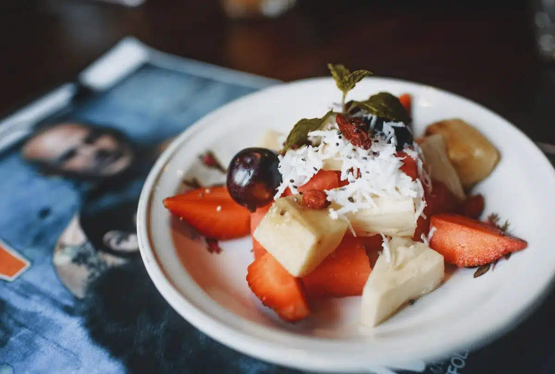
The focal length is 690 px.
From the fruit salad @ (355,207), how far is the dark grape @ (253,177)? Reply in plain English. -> My estimate is 4 centimetres.
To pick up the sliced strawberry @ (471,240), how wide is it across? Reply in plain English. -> It's about 2 centimetres across.
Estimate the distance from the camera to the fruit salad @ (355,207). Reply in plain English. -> Estimated at 26 centimetres.
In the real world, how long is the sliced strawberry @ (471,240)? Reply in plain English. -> It measures roughly 4 centimetres.
